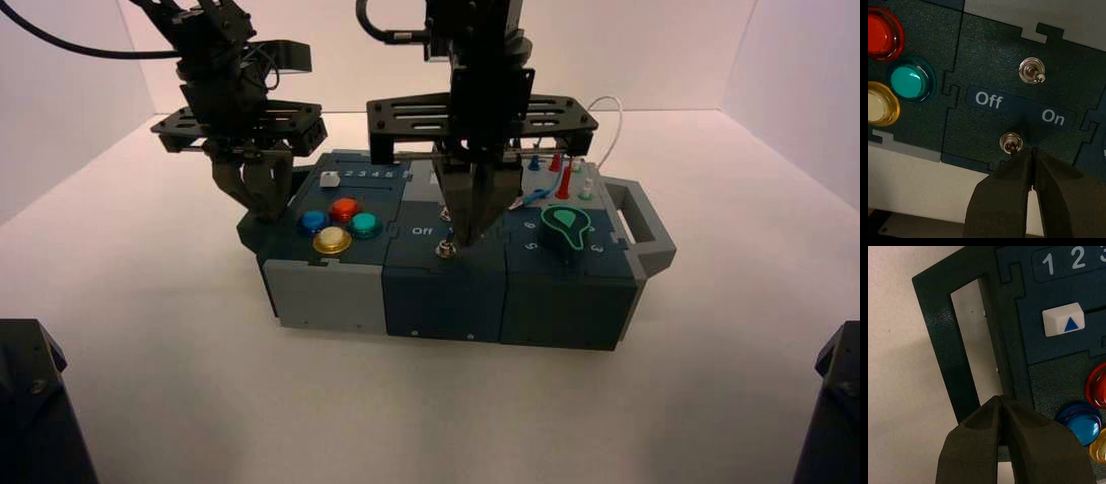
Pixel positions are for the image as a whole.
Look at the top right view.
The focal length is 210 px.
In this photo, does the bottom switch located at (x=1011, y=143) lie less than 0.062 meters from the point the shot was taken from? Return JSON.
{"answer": false}

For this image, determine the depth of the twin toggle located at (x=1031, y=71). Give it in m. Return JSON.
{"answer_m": 0.133}

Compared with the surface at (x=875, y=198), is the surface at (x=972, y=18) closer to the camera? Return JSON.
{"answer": true}

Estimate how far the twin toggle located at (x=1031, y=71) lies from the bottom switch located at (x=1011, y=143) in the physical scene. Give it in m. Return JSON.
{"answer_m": 0.053}

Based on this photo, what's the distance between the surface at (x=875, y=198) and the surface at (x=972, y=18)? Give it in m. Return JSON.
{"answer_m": 0.285}

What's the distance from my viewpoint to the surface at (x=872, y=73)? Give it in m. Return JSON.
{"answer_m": 0.154}

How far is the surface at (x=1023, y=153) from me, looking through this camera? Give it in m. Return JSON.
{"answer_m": 0.126}

